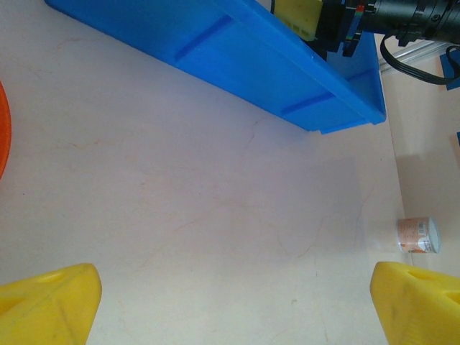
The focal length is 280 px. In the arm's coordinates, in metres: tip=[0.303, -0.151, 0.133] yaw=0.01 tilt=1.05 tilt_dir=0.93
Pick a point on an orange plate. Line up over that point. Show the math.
Orange plate: at (5, 118)
Going straight down, the gripper lands at: (96, 271)
Offset right in the image: about -0.062 m
Offset up in the image: about 0.074 m
Image right, in the arm's axes = (cos(yaw), sin(yaw)) = (cos(0.01), sin(0.01)) = (1.000, 0.010)
Image up, in the arm's axes = (-sin(yaw), cos(yaw)) = (-0.010, 1.000)
Move = offset right * image right + offset up * image up = -0.062 * (1.000, 0.010) + 0.074 * (-0.010, 1.000) = (-0.063, 0.073) m
Goal = tip + move = (0.303, -0.151) + (-0.063, 0.073) = (0.240, -0.078) m
Length of the move = sqrt((-0.063)^2 + 0.073^2) = 0.096 m
Lined up before moving (within 0.02 m)? 0.096 >= 0.02, so no
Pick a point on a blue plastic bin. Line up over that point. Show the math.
Blue plastic bin: at (231, 43)
Going straight down, the gripper lands at: (96, 271)
Offset right in the image: about 0.050 m
Offset up in the image: about 0.159 m
Image right, in the arm's axes = (cos(yaw), sin(yaw)) = (cos(0.01), sin(0.01)) = (1.000, 0.010)
Image up, in the arm's axes = (-sin(yaw), cos(yaw)) = (-0.010, 1.000)
Move = offset right * image right + offset up * image up = 0.050 * (1.000, 0.010) + 0.159 * (-0.010, 1.000) = (0.048, 0.160) m
Goal = tip + move = (0.303, -0.151) + (0.048, 0.160) = (0.351, 0.009) m
Length of the move = sqrt(0.048^2 + 0.160^2) = 0.167 m
Lined up before moving (within 0.02 m)? 0.167 >= 0.02, so no
